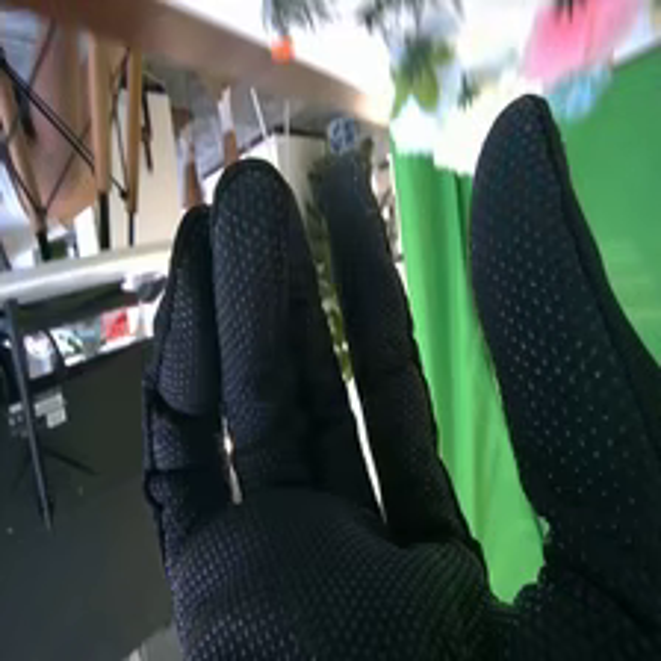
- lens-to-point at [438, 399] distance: 1.42 m
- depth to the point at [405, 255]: 1.43 m
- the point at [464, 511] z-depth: 1.39 m
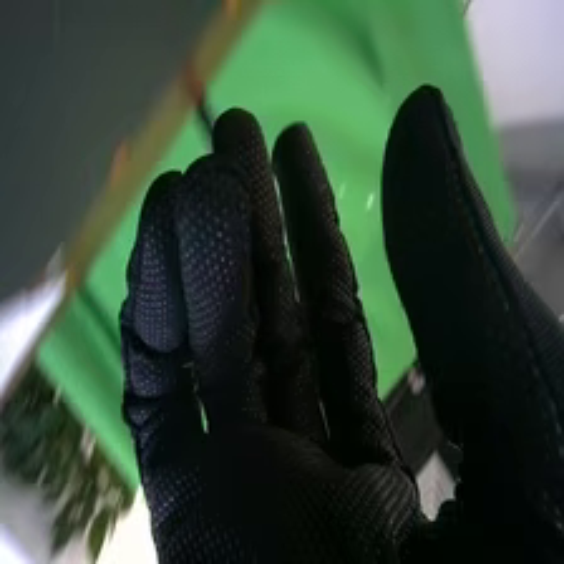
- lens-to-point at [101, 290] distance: 1.27 m
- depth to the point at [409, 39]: 1.19 m
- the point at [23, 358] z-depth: 0.38 m
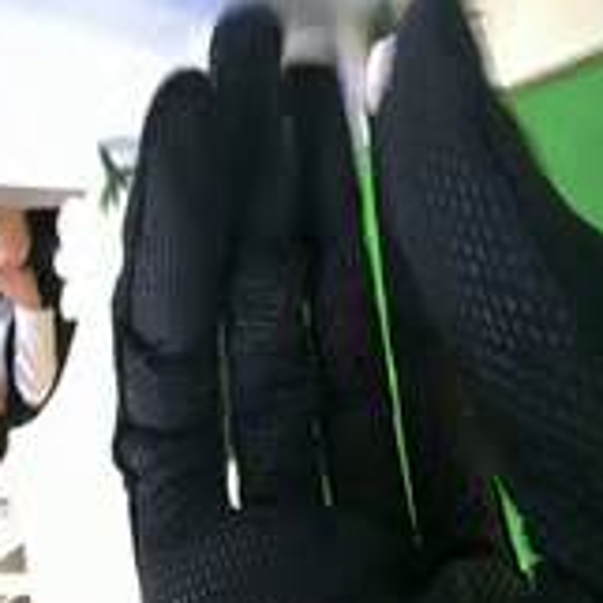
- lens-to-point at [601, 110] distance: 0.93 m
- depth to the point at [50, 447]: 3.17 m
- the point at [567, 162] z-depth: 0.98 m
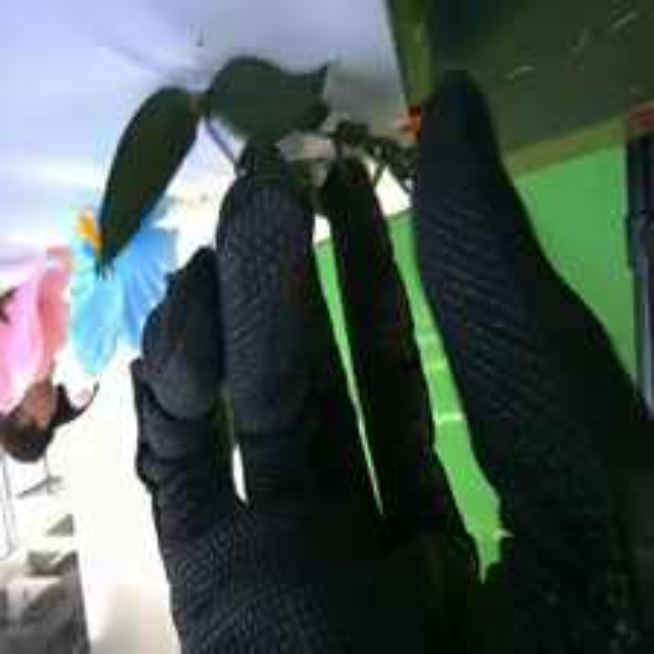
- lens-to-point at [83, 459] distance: 3.09 m
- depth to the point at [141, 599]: 3.03 m
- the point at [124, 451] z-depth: 2.97 m
